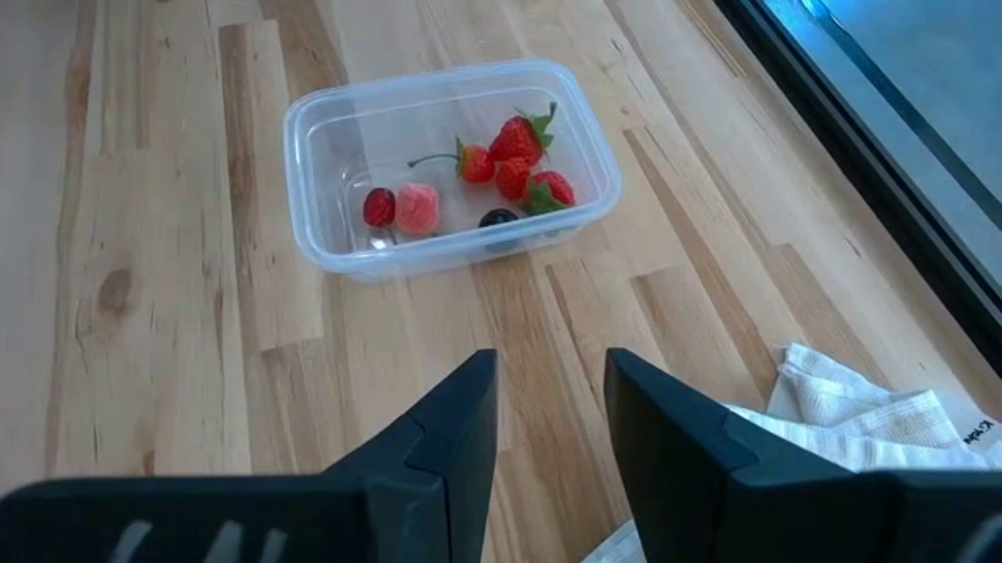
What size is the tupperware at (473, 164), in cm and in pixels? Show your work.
Physical size ≈ 18.1 cm
Endpoints: (288, 195), (606, 142)
Apparent size = √((606 − 288)² + (195 − 142)²) = 322 px
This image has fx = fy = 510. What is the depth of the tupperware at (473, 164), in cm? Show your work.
Distance from the camera = focal length × physical size / apparent size = 510 × 18.1 / 322 = 28.7 cm
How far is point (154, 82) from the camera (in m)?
0.355
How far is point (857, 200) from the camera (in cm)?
35.3
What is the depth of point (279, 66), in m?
0.371
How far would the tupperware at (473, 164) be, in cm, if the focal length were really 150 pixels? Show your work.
Distance from the camera = focal length × physical size / apparent size = 150 × 18.1 / 322 = 8.4 cm
